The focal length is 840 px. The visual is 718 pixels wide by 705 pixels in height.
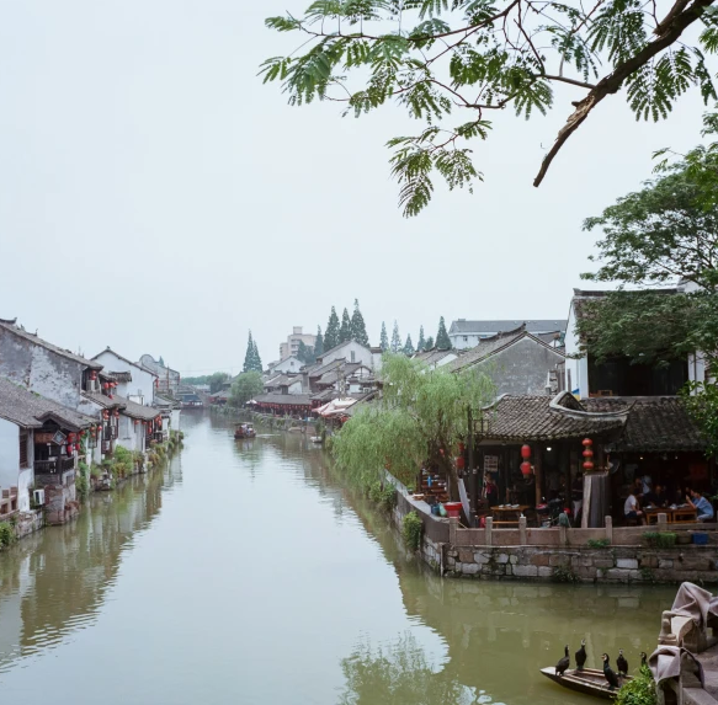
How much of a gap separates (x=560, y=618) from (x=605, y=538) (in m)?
2.33

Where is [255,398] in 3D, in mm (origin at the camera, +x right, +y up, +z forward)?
(-9772, -4314, 79445)

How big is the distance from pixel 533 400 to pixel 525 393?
32.6 ft

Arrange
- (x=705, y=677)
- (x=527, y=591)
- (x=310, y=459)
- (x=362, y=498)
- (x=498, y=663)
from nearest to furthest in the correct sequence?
(x=705, y=677) < (x=498, y=663) < (x=527, y=591) < (x=362, y=498) < (x=310, y=459)

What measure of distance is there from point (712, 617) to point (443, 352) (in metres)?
46.0

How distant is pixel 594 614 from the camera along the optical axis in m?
14.6

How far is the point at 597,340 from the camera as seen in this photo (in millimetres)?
18616

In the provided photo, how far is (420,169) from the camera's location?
11.8ft

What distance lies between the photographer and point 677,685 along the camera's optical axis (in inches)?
300

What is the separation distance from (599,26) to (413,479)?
20.5 m

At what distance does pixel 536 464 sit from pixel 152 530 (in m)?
11.0

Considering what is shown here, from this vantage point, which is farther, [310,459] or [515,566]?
[310,459]

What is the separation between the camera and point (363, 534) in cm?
2264

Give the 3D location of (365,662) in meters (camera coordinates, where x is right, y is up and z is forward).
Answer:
(0.09, -4.65, 12.55)

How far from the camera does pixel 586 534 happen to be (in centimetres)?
1617

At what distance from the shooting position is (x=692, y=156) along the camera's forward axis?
486 centimetres

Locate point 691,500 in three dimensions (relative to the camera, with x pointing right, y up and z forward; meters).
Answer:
(6.80, -3.02, 17.21)

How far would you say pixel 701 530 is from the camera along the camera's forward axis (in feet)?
52.3

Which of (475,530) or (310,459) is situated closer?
(475,530)

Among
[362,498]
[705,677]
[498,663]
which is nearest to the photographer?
[705,677]

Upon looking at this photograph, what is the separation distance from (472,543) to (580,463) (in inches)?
187

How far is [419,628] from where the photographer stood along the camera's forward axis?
47.1 ft
